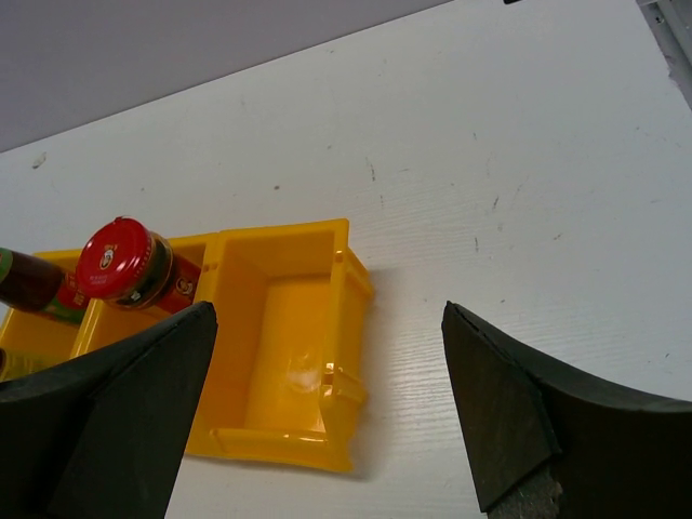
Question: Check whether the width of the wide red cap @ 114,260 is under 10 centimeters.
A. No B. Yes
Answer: B. Yes

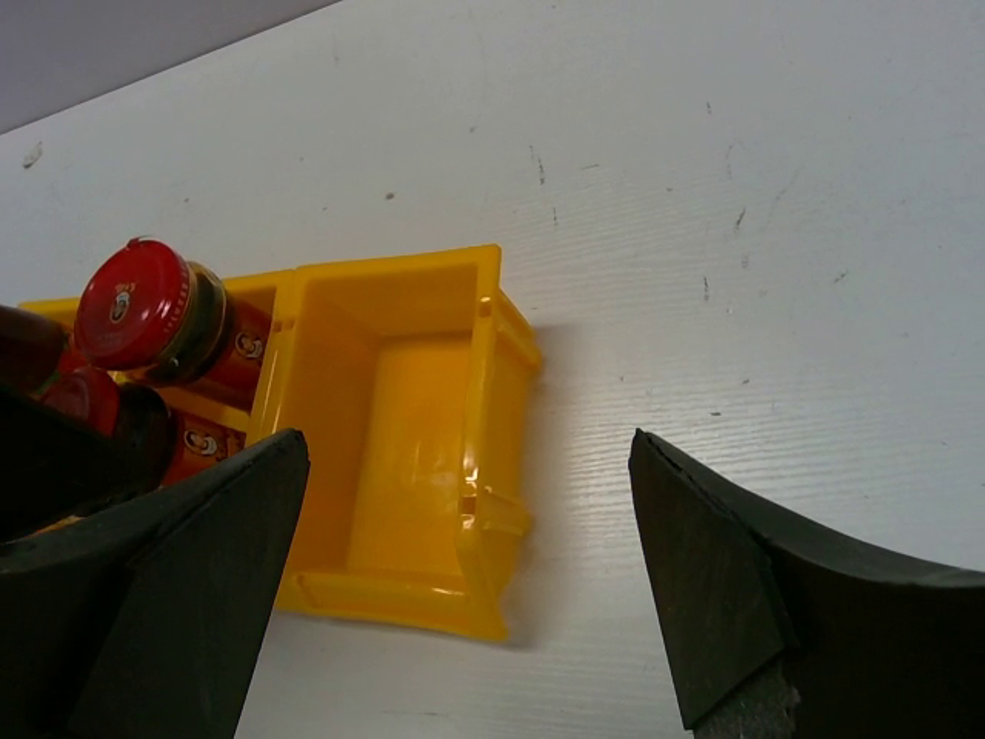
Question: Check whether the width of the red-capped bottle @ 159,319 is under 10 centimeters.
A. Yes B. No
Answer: A. Yes

